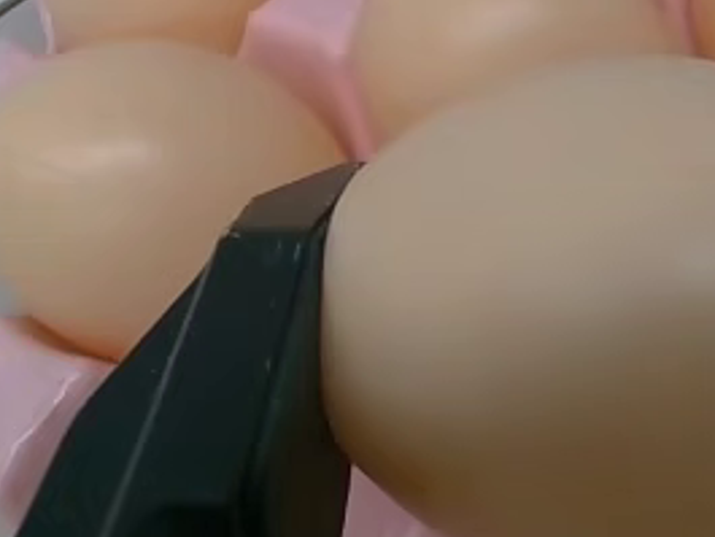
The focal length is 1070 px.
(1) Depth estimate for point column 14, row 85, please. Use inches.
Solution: 4.7 in
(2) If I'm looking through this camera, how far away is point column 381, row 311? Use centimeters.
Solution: 7.2 cm
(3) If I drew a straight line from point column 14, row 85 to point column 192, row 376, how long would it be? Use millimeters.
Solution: 62 mm
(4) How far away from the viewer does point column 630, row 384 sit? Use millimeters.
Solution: 66 mm
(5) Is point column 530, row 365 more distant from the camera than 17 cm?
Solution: no
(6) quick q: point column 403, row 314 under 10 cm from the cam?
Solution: yes
